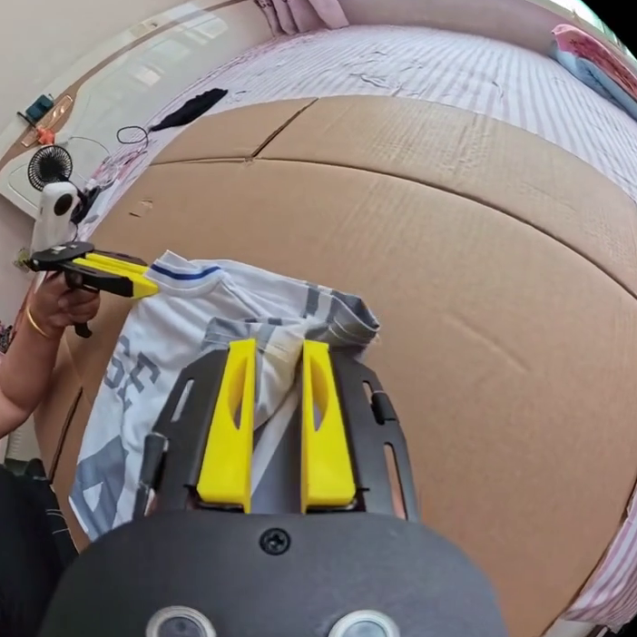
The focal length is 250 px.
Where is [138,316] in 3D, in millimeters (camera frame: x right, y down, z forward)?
(-301, -11, 360)

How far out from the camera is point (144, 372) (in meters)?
0.328

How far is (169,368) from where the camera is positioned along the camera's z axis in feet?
1.064

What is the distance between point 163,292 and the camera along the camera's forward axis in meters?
0.358

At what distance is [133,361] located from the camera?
0.336 metres

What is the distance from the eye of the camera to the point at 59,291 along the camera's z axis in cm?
32.1

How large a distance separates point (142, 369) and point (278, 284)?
0.832 feet

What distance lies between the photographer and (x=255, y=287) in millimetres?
338

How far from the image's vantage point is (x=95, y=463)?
0.876 feet

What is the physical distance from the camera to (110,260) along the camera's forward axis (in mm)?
349

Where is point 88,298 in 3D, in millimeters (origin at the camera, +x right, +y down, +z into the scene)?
(-440, -53, 364)
